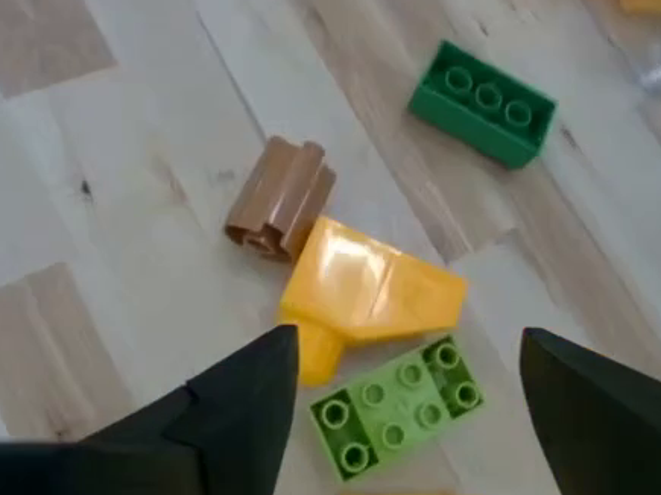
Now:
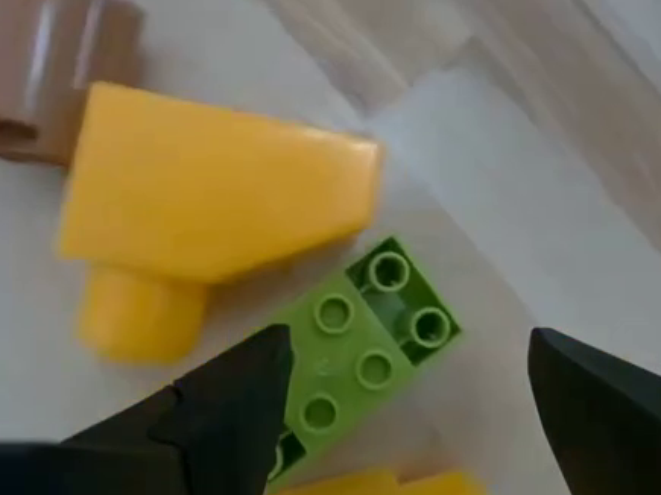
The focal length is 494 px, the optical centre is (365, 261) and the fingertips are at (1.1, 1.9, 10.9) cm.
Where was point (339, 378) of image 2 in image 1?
[408, 415]
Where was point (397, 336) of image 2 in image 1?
[444, 398]
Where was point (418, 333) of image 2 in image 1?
[459, 397]
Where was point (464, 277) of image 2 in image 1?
[489, 370]
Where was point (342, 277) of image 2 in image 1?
[418, 353]
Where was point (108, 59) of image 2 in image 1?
[317, 201]
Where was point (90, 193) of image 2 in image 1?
[306, 274]
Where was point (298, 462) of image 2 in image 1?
[373, 466]
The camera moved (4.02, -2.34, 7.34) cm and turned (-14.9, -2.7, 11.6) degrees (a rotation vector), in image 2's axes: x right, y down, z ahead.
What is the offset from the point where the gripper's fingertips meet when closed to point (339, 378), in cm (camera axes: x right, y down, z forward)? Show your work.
In image 1: (408, 415)
Lens distortion: small
Corrected for the turn = (408, 415) rotated by (14.9, 2.7, -11.6) degrees = (446, 270)
Parallax in y = 270 - 378 = -108 px
Pixels from centre = 270 - 261 = 9 px
Depth = (focal length * move down - pixels from centre * move ahead) / parallax = (494 * (-2.34) - 9 * 7.34) / (-108) = (-1155.96 - 66.06) / (-108) = -1222.02 / (-108) = 11.3 cm
Right of the camera = (x - centre x) * depth / focal length = (339 - 365) * 11.3 / 494 = -0.6 cm
Down from the camera = (y - centre y) * depth / focal length = (378 - 261) * 11.3 / 494 = 2.7 cm
From the fingertips = (right, down, depth) - fingertips = (-0.6, 2.7, 11.3) - (1.1, 1.9, 10.9) = (-1.7, 0.8, 0.4) cm
Between the fingers? yes
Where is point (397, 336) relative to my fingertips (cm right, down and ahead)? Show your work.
In image 1: (444, 398)
Lens distortion: small
Corrected for the turn = (444, 398) rotated by (14.9, 2.7, -11.6) degrees = (478, 247)
Parallax in y = 247 - 336 = -89 px
Pixels from centre = 247 - 261 = -14 px
Depth = (focal length * move down - pixels from centre * move ahead) / parallax = (494 * (-2.34) - (-14) * 7.34) / (-89) = (-1155.96 - (-102.76)) / (-89) = -1053.2 / (-89) = 11.8 cm
Right of the camera = (x - centre x) * depth / focal length = (397 - 365) * 11.8 / 494 = 0.8 cm
Down from the camera = (y - centre y) * depth / focal length = (336 - 261) * 11.8 / 494 = 1.8 cm
From the fingertips = (right, down, depth) - fingertips = (0.8, 1.8, 11.8) - (1.1, 1.9, 10.9) = (-0.3, -0.1, 0.9) cm
Between the fingers? maybe
